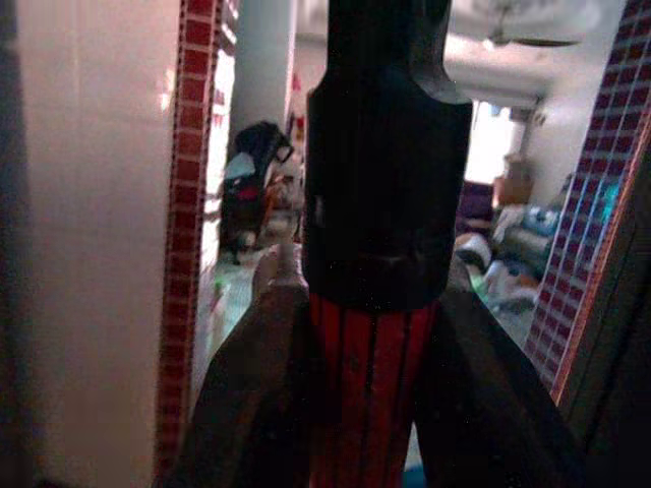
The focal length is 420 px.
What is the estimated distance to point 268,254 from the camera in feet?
0.323

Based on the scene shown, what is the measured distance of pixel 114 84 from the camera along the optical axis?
77.3 cm

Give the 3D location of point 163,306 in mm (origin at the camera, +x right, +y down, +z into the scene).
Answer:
(-357, 139, 892)

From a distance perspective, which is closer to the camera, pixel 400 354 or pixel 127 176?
pixel 400 354

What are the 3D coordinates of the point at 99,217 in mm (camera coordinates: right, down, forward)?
(-471, -51, 846)

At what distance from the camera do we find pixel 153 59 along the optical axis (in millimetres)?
763

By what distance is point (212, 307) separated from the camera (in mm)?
1018

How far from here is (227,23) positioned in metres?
0.818

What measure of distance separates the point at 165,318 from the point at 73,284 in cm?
20.6

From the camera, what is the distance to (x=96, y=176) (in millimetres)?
823

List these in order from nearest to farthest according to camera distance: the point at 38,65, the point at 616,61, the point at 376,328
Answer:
the point at 376,328
the point at 38,65
the point at 616,61

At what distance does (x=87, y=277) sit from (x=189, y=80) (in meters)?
0.466

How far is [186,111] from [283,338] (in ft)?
2.673

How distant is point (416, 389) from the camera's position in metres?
0.071

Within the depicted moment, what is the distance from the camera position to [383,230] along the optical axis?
5.7cm

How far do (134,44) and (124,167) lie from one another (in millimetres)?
229

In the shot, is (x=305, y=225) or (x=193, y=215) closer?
(x=305, y=225)

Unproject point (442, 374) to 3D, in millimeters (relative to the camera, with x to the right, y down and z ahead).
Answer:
(17, 20, 62)

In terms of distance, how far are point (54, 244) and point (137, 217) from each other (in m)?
0.191

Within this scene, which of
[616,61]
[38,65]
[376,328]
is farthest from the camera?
[616,61]

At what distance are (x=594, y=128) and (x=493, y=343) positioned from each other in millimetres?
1198

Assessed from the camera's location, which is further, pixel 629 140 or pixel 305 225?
pixel 629 140

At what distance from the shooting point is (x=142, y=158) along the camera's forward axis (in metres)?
0.810
